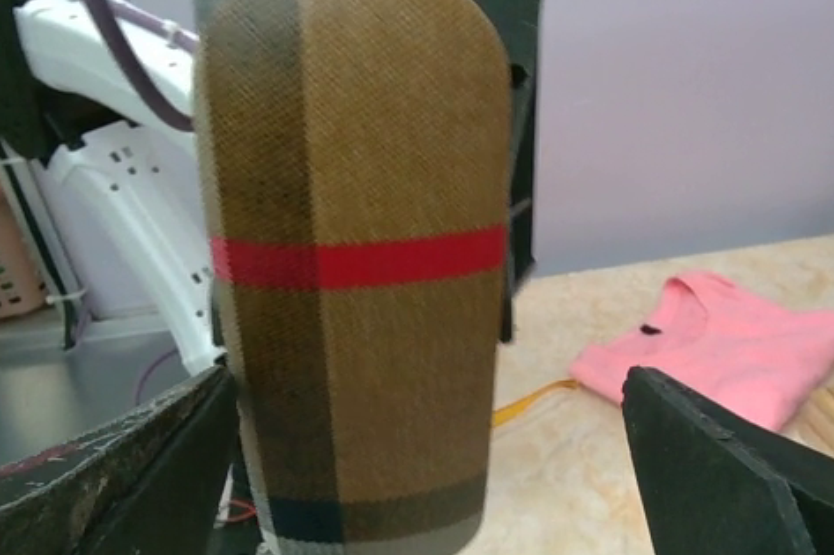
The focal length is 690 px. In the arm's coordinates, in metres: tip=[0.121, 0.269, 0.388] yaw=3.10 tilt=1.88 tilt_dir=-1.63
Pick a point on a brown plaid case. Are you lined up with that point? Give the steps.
Brown plaid case: at (353, 106)
Going straight down, the gripper lands at: (435, 381)
Gap right in the picture ≈ -0.012 m
Gap up in the picture ≈ 0.005 m
Picture right, in the arm's axes = (cos(yaw), sin(yaw)) = (cos(3.10), sin(3.10)) = (-0.999, 0.042)
Picture up, in the arm's axes = (-sin(yaw), cos(yaw)) = (-0.042, -0.999)
Move = gap right × picture right + gap up × picture up = -0.012 × (-0.999, 0.042) + 0.005 × (-0.042, -0.999) = (0.012, -0.005) m
New position = tip + move = (0.121, 0.269) + (0.012, -0.005) = (0.133, 0.264) m
Length of the move = √(0.012² + (-0.005)²) = 0.013 m
Lined up (within 0.02 m)? 0.013 < 0.02, so yes
